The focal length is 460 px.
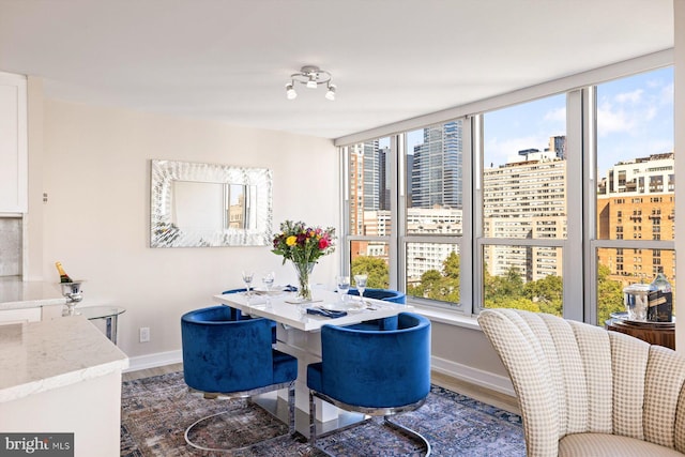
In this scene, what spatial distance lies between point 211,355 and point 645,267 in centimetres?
282

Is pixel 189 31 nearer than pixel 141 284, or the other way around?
pixel 189 31

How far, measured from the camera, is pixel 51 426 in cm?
116

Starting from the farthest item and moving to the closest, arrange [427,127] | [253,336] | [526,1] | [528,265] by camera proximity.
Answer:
[427,127]
[528,265]
[253,336]
[526,1]

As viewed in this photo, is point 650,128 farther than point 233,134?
No

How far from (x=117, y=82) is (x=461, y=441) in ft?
11.2

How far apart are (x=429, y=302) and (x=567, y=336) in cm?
273

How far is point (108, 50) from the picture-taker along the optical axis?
2.76m

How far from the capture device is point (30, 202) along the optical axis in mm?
3170

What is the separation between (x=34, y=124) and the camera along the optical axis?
316 cm

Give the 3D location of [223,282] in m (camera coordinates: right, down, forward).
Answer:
(-1.22, 0.55, 4.71)

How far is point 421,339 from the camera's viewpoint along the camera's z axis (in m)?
2.53

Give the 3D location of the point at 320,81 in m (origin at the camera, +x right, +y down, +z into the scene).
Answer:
(-0.16, -1.07, 3.35)

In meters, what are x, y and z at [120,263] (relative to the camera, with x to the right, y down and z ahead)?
(-1.99, 0.32, 4.11)

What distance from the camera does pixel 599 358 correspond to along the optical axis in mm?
1797

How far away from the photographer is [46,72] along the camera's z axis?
3139 millimetres

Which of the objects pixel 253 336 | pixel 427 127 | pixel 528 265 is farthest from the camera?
pixel 427 127

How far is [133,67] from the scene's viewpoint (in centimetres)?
306

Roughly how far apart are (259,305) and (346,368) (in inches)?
35.4

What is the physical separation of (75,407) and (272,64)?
7.87 ft

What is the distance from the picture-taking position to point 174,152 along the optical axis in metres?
4.41

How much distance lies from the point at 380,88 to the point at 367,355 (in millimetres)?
2097
